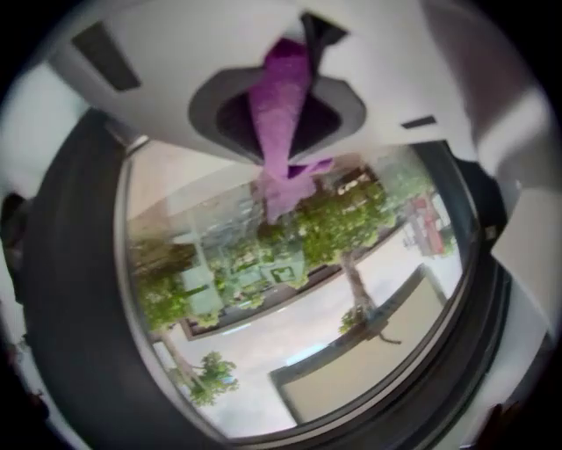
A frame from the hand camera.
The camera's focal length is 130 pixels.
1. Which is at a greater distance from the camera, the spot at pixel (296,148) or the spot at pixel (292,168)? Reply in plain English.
It would be the spot at pixel (292,168).
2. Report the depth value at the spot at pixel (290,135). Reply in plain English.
Depth: 3.4 inches.
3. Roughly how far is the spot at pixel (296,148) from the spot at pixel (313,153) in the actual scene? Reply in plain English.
Around 0.6 inches, point to point.
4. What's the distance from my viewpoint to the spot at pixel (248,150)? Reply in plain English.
That's 3.1 inches.
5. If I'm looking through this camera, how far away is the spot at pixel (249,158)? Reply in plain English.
Maybe 3.5 inches.
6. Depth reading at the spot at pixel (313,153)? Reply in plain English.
About 3.2 inches from the camera.
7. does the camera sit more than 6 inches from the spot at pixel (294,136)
Nope
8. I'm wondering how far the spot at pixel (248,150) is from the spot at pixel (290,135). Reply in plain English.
Estimated: 1.4 inches.
